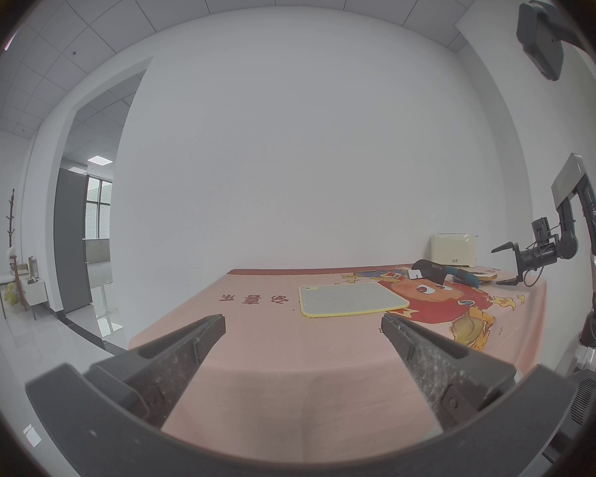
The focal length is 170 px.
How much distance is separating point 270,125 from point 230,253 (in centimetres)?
65.5

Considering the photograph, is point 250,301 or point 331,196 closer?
point 250,301

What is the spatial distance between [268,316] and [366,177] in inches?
29.98

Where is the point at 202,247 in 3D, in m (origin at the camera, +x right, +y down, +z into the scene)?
(-0.456, 0.047, 0.764)

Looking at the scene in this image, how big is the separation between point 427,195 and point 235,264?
1.075m

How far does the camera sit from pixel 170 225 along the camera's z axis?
0.751 m

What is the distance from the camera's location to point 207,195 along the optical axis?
0.756m

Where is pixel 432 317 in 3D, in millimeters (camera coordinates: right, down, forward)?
(271, 162, 277)

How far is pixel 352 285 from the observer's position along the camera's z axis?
518 millimetres

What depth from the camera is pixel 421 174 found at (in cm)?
79.8

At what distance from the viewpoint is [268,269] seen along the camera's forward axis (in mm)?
782

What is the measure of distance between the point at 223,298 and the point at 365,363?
1.206ft

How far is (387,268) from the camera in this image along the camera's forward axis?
0.751 m

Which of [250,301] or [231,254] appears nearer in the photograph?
[250,301]

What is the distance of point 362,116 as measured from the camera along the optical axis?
77.1cm

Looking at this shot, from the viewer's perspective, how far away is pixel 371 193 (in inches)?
31.27

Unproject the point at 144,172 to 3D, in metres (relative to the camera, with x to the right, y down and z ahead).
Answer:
(-0.862, -0.363, 0.730)

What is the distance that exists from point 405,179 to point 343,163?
355 mm

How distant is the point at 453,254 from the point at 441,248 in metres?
0.071

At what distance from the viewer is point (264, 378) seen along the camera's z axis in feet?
0.606
